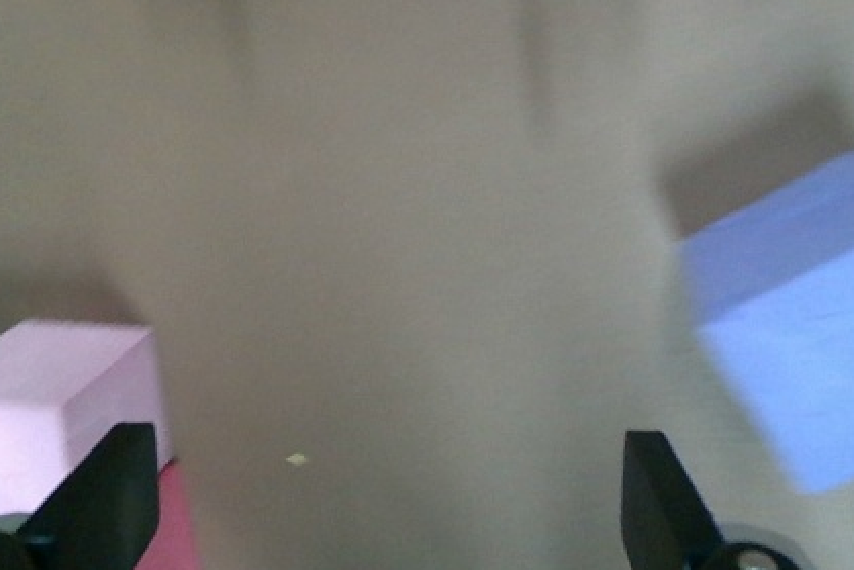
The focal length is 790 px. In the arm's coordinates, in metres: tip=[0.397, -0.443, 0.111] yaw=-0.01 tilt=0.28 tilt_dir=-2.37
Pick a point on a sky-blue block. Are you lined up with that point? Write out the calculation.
Sky-blue block: at (850, 327)
Going straight down, the gripper lands at: (479, 256)
Gap right in the picture ≈ 0.104 m
Gap up in the picture ≈ 0.011 m, ignoring height (the point only appears below the landing spot because of the viewpoint)
Picture right, in the arm's axes = (cos(yaw), sin(yaw)) = (cos(-0.01), sin(-0.01)) = (1.000, -0.010)
Picture up, in the arm's axes = (-sin(yaw), cos(yaw)) = (0.010, 1.000)
Move = gap right × picture right + gap up × picture up = 0.104 × (1.000, -0.010) + 0.011 × (0.010, 1.000) = (0.104, 0.010) m
New position = tip + move = (0.397, -0.443) + (0.104, 0.010) = (0.501, -0.433) m
Distance to move = √(0.104² + 0.010²) = 0.104 m
Lined up (within 0.02 m)? 0.104 ≥ 0.02, so no
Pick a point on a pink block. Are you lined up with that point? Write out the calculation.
Pink block: at (7, 423)
Going straight down, the gripper lands at: (479, 256)
Gap right in the picture ≈ -0.154 m
Gap up in the picture ≈ -0.049 m
Picture right, in the arm's axes = (cos(yaw), sin(yaw)) = (cos(-0.01), sin(-0.01)) = (1.000, -0.010)
Picture up, in the arm's axes = (-sin(yaw), cos(yaw)) = (0.010, 1.000)
Move = gap right × picture right + gap up × picture up = -0.154 × (1.000, -0.010) + (-0.049) × (0.010, 1.000) = (-0.154, -0.047) m
New position = tip + move = (0.397, -0.443) + (-0.154, -0.047) = (0.243, -0.490) m
Distance to move = √((-0.154)² + (-0.047)²) = 0.161 m
Lined up (within 0.02 m)? 0.161 ≥ 0.02, so no
